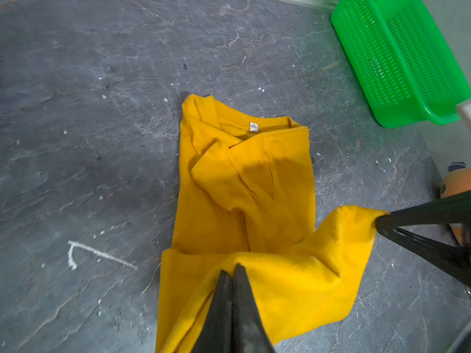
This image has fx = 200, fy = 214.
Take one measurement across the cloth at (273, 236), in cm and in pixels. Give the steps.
Actual size: about 20.4 cm
Edge pixels: (175, 223), (370, 250)
Size in the image = sqrt((370 - 175)^2 + (250 - 223)^2) = 197 px
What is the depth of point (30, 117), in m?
0.209
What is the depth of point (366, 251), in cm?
18.9
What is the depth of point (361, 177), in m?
0.383
